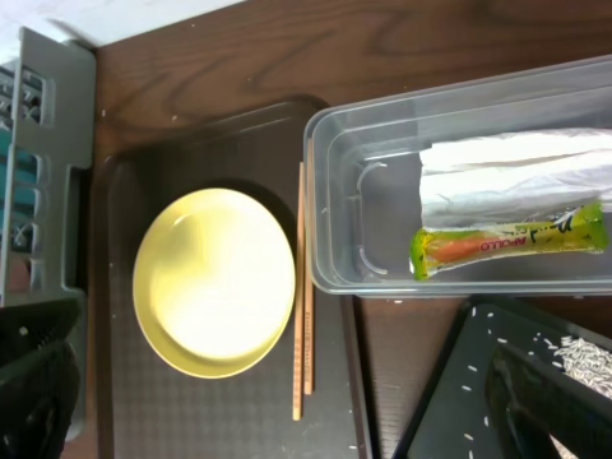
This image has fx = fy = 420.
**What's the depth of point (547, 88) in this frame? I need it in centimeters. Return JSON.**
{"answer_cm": 30.3}

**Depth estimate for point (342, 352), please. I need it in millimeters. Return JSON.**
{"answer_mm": 371}

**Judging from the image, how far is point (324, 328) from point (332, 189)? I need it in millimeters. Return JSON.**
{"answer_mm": 132}

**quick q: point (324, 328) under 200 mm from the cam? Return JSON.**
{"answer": false}

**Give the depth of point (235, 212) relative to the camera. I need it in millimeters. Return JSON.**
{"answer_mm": 422}

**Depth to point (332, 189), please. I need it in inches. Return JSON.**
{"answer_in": 12.9}

